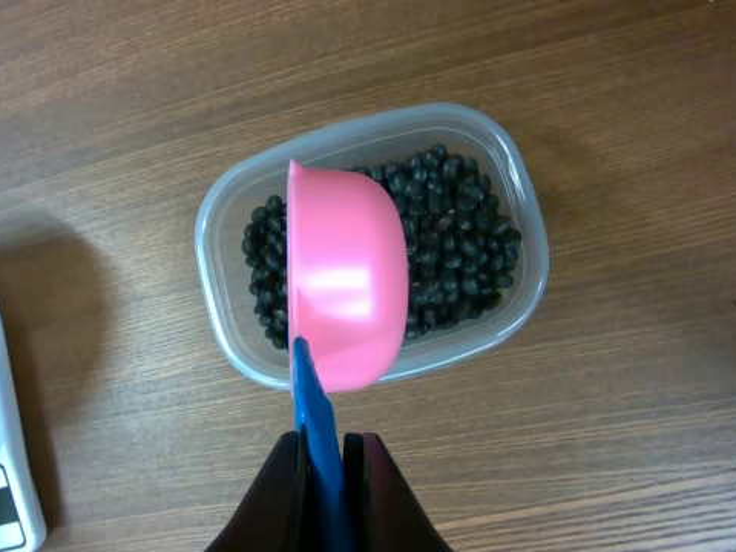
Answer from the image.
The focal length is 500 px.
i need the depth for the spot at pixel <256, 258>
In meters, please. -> 0.269 m or so.
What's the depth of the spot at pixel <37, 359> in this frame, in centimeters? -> It's about 32.3 cm away.
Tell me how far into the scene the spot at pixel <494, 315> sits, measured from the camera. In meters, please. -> Estimated at 0.240 m.
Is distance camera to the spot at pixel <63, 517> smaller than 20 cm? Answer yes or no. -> no
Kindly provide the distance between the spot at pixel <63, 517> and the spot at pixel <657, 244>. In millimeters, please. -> Looks like 406 mm.
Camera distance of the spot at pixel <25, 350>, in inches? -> The depth is 12.7 in.
